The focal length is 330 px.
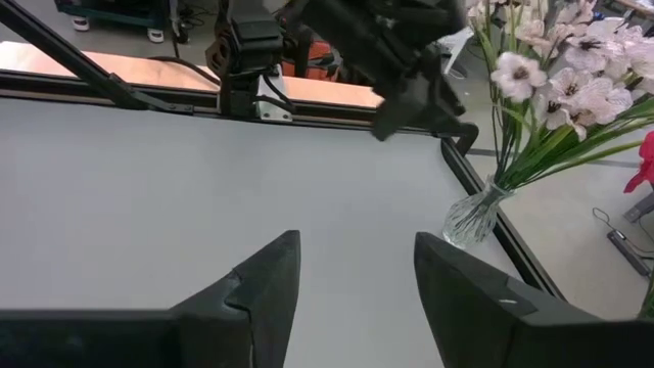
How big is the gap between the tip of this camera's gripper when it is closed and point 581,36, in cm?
23.7

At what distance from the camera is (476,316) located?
70 mm

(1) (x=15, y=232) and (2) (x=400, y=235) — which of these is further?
(2) (x=400, y=235)

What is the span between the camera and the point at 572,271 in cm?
171.2

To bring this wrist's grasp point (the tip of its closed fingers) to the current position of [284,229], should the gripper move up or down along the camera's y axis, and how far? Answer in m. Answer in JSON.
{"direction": "down", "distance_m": 0.034}

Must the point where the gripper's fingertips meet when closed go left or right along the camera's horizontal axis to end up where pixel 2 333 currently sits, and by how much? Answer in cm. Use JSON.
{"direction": "left", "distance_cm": 4.4}

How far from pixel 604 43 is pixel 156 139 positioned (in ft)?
1.54

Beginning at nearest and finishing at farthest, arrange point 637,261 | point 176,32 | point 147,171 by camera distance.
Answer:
point 147,171 → point 637,261 → point 176,32

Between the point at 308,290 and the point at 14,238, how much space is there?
28.6cm

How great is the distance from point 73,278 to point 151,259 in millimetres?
65

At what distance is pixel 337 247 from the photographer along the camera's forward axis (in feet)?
1.30

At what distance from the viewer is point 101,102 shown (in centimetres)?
45.0

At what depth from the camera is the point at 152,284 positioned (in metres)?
0.31

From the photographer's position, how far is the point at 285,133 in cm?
51.3

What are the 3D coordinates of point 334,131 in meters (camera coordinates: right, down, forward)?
(0.010, -0.091, 0.551)

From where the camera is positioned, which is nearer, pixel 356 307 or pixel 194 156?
pixel 356 307

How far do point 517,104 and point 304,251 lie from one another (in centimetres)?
25.7

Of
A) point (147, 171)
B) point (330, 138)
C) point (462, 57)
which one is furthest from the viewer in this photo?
point (462, 57)

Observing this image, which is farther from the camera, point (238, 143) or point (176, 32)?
point (176, 32)

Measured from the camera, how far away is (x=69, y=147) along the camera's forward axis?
39.3 cm

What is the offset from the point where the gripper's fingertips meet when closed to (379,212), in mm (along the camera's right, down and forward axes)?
(60, 18, 346)

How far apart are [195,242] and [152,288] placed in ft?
0.20

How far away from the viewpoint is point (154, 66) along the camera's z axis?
22.48 inches

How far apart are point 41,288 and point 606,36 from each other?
1.612 feet

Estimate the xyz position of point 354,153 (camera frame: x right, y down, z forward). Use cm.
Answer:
(4.0, -5.1, 52.5)

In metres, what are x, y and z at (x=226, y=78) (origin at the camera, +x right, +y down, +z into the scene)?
(-0.142, -0.149, 0.456)

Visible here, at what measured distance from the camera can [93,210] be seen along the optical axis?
13.76 inches
